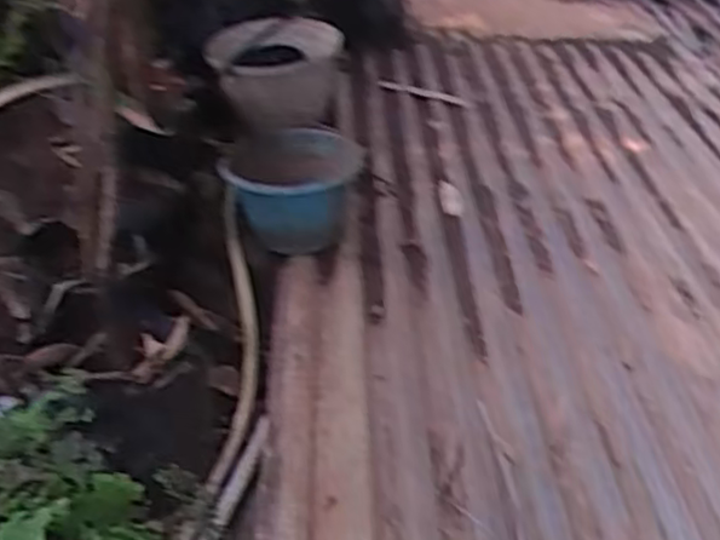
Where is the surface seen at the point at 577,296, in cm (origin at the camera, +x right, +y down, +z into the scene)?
(37.2, 4.4, 147.0)

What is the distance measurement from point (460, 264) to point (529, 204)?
0.320 m

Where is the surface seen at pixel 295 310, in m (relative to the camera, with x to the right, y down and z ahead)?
(-0.102, 0.065, 1.376)

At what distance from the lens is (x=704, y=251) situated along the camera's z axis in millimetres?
1625

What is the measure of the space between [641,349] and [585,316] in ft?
0.364

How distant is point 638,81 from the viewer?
2344mm

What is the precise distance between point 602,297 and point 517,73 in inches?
36.05

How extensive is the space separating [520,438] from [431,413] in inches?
5.83

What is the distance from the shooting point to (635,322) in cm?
140.0

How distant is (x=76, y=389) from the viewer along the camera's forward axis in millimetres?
979

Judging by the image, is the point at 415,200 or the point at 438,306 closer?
the point at 438,306

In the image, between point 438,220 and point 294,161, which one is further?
point 438,220

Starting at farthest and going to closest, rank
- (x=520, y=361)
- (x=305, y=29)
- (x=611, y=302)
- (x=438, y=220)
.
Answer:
(x=305, y=29), (x=438, y=220), (x=611, y=302), (x=520, y=361)

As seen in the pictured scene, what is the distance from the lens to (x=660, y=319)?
1.425 m

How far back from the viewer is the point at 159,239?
1.469 meters

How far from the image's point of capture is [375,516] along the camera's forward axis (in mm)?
1054

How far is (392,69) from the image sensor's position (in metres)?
2.349

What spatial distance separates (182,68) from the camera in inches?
70.07

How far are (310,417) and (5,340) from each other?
50.2 cm

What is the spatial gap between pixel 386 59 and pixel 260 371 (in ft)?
3.852

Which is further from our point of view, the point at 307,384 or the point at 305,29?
the point at 305,29

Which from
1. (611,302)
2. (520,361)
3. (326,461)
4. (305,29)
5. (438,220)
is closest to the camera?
(326,461)

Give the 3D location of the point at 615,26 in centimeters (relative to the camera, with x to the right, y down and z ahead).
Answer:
(76.7, -73.3, 259.7)
